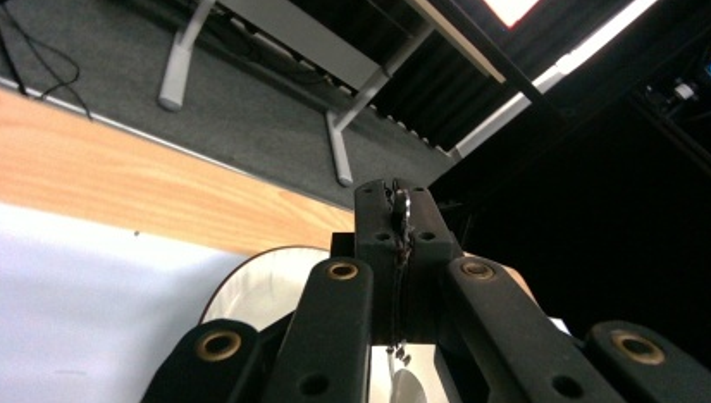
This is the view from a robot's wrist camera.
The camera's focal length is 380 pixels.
Would you say the handle near [401, 219] is behind the surface at [167, 47], depth-wise, from the camera's view?
1) Yes 2) No
-> 2)
Would you say the surface at [426, 117] is behind the surface at [395, 167], depth-wise, from the camera's view?
1) Yes 2) No
-> 1)
Would you say the surface at [343, 150] is behind the surface at [563, 26], depth-wise, from the camera's view?
1) No 2) Yes
-> 1)
how far is the handle near [401, 219] from the surface at [563, 26] in real life
1) 13.0 feet 2) 8.3 feet
-> 2)
Guess how far the surface at [255, 142] is from the lens.
1) 8.4 feet 2) 4.6 feet
-> 2)
how far is the surface at [255, 142] from the surface at [310, 190] in real life
1) 2.3 feet 2) 3.8 feet 3) 1.5 feet 4) 0.9 feet
-> 4)
Measure how far the surface at [343, 150] and the surface at [426, 117] are from each other.
1) 1.2 feet 2) 1.9 feet 3) 3.3 feet
-> 3)
